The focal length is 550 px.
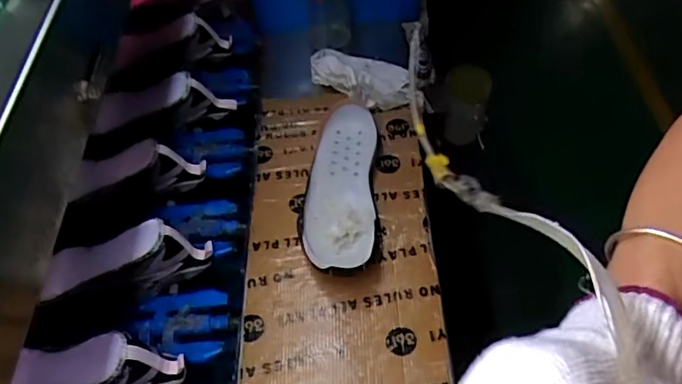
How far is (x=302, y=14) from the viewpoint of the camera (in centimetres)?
78.2

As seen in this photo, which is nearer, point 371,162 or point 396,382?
point 396,382

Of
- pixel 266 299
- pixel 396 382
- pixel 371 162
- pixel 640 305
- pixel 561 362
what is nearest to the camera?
pixel 561 362

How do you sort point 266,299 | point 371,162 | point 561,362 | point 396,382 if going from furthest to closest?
point 371,162 → point 266,299 → point 396,382 → point 561,362

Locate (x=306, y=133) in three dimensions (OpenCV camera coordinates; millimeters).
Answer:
(-47, -81, 760)

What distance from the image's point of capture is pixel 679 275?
27.3 centimetres

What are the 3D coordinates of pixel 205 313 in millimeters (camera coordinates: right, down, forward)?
(-166, 149, 677)

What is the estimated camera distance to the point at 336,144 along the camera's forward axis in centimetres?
71.5

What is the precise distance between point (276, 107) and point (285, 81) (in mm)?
74

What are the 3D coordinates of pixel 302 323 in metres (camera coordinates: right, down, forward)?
(-0.043, 0.151, 0.630)

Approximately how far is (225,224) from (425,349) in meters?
0.309

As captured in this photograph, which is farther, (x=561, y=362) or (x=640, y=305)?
(x=640, y=305)

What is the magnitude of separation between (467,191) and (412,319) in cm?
23.1

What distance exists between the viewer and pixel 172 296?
2.354 feet

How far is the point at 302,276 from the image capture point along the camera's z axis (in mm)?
663

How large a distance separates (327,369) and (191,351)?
17.0 centimetres

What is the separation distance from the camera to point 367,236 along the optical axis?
0.651 meters

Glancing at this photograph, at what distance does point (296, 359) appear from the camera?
0.608 meters

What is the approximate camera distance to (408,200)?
707 mm

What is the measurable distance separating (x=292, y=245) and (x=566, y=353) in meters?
0.498

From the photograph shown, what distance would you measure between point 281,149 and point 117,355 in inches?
12.98

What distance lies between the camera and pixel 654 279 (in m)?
0.273

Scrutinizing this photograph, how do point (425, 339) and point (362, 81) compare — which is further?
point (362, 81)
